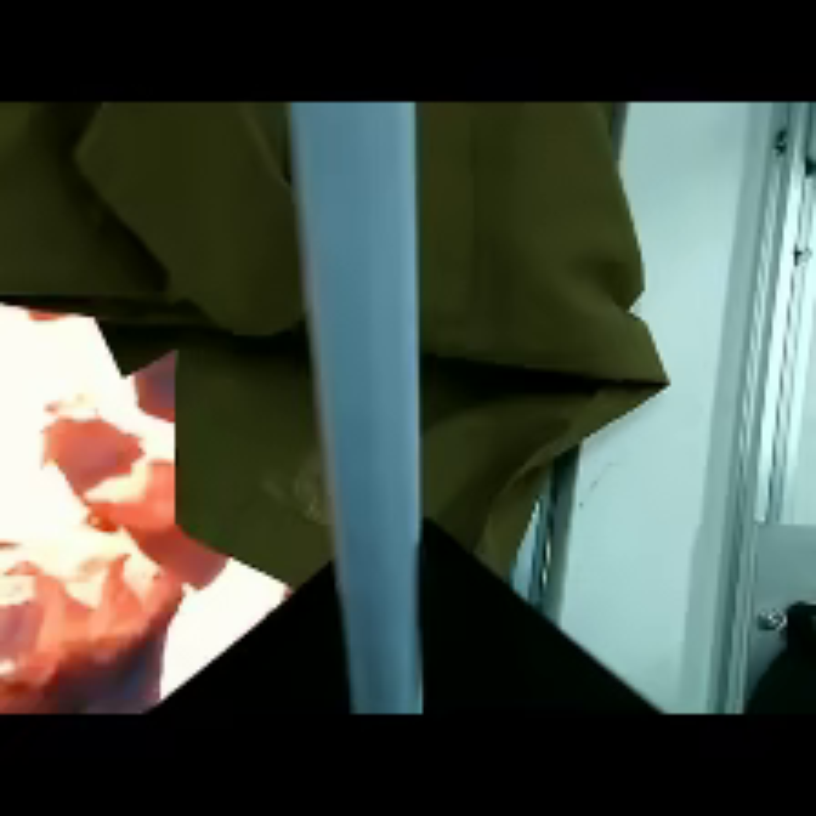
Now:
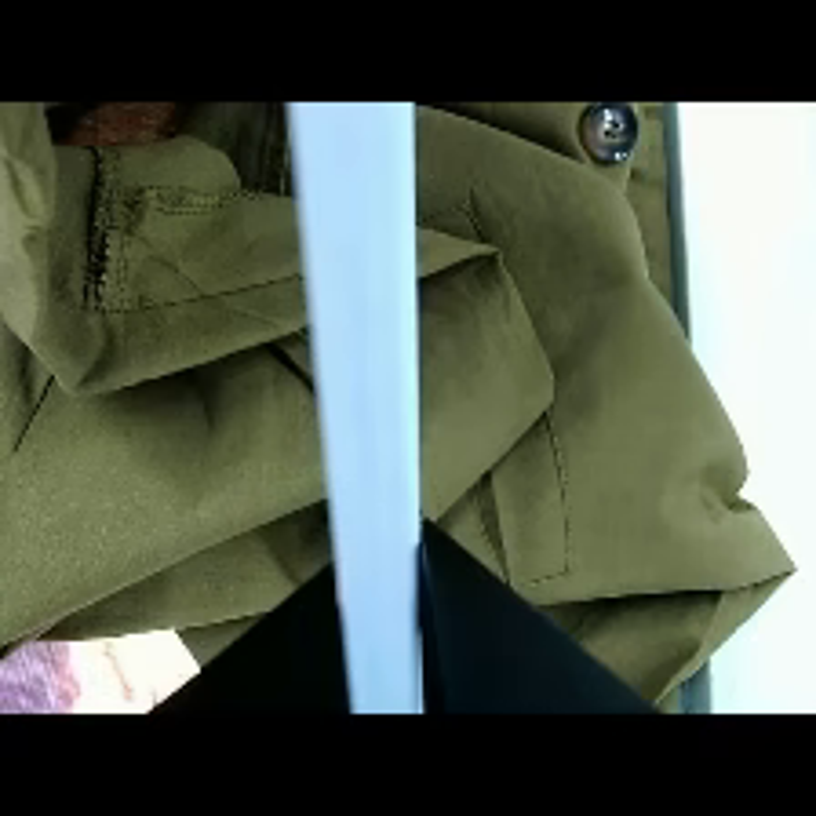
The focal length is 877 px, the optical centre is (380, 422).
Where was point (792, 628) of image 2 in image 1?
[656, 440]
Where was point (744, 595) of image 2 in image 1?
[620, 393]
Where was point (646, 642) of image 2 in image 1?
[525, 420]
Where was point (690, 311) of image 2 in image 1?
[616, 145]
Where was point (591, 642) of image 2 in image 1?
[477, 415]
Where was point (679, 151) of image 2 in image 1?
out of view
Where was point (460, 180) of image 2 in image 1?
out of view
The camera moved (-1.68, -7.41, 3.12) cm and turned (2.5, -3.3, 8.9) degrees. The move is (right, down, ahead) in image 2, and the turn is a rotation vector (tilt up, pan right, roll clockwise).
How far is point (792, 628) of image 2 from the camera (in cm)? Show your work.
Same point in image 1: (656, 440)
Lens distortion: small
Corrected for the turn = (656, 440) rotated by (-2.5, 3.3, -8.9) degrees = (715, 431)
Shift in y = 431 - 628 = -197 px
Pixels from centre = 431 - 422 = 9 px
Depth = (focal length * move down - pixels from centre * move ahead) / shift = (877 * (-7.41) - 9 * 3.12) / (-197) = (-6498.57 - 28.08) / (-197) = -6526.65 / (-197) = 33.1 cm
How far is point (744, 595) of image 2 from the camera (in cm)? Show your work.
Same point in image 1: (620, 393)
Lens distortion: small
Corrected for the turn = (620, 393) rotated by (-2.5, 3.3, -8.9) degrees = (670, 390)
Shift in y = 390 - 595 = -205 px
Pixels from centre = 390 - 422 = -32 px
Depth = (focal length * move down - pixels from centre * move ahead) / shift = (877 * (-7.41) - (-32) * 3.12) / (-205) = (-6498.57 - (-99.84)) / (-205) = -6398.73 / (-205) = 31.2 cm
